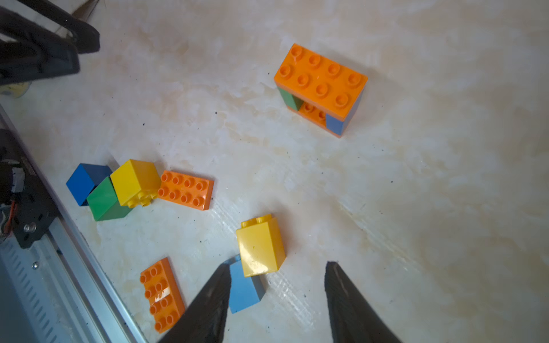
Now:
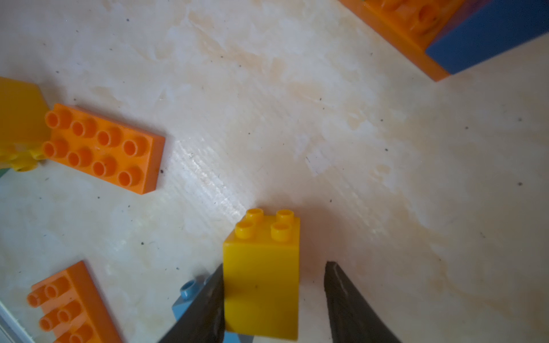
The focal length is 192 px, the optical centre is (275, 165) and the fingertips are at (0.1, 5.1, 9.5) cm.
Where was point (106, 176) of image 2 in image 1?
[186, 202]
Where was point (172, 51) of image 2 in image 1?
[217, 140]
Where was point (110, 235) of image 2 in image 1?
[183, 239]
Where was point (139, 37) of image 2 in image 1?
[202, 135]
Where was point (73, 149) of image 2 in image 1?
[171, 190]
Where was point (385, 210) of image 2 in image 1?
[327, 205]
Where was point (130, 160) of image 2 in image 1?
[198, 193]
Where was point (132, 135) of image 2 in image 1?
[199, 180]
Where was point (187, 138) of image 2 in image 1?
[225, 180]
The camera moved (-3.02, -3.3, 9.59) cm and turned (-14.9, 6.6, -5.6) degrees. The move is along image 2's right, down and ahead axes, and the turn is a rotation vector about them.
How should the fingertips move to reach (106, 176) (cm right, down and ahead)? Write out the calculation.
Match in image 1: (186, 202)
Lens distortion: small
Without the rotation = (186, 202) rotated by (14.9, -6.6, 5.6) degrees = (158, 142)
Shift in x = 158 − 106 = 52 px
Pixels from centre = 158 − 275 = -117 px
Depth = (focal length × move right − pixels from centre × move ahead) / shift = (192 × (-3.02) − (-117) × 9.59) / 52 = (-579.84 − (-1122.03)) / 52 = 542.19 / 52 = 10.4 cm
Right of the camera = (x − centre x) × depth / focal length = (106 − 275) × 10.4 / 192 = -9.2 cm
Down from the camera = (y − centre y) × depth / focal length = (176 − 165) × 10.4 / 192 = 0.6 cm
Offset = (right, down, depth) − fingertips = (-9.2, 0.6, 10.4) − (0.1, 5.1, 9.5) = (-9.3, -4.5, 0.9) cm
Between the fingers? no
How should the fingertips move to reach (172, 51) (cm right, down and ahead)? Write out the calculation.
Match in image 1: (217, 140)
Lens distortion: small, but non-square pixels can throw off triangulation
Depth by eye ≈ 10.7 cm
Right of the camera ≈ -5.8 cm
Down from the camera ≈ -5.9 cm
Offset = (right, down, depth) − fingertips = (-5.8, -5.9, 10.7) − (0.1, 5.1, 9.5) = (-5.9, -11.0, 1.2) cm
Between the fingers? no
